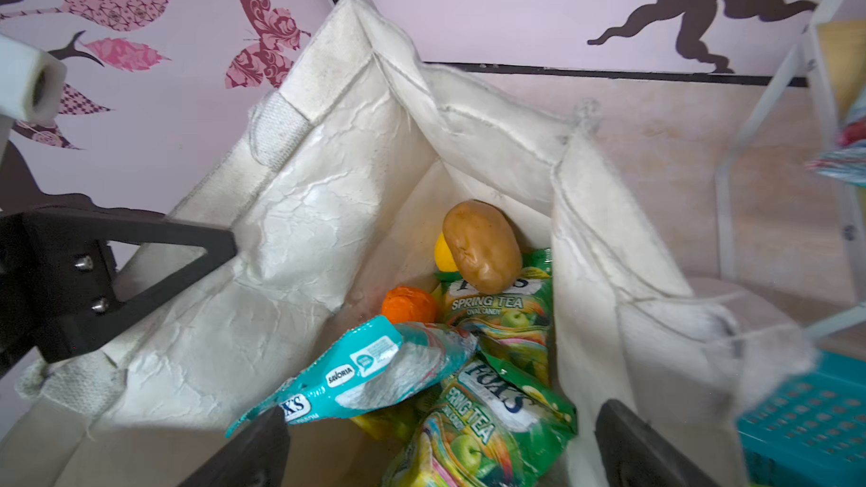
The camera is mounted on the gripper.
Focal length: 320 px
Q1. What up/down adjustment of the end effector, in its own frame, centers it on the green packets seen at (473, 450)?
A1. 4.1 inches down

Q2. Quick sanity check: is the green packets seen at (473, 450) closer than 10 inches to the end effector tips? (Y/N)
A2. Y

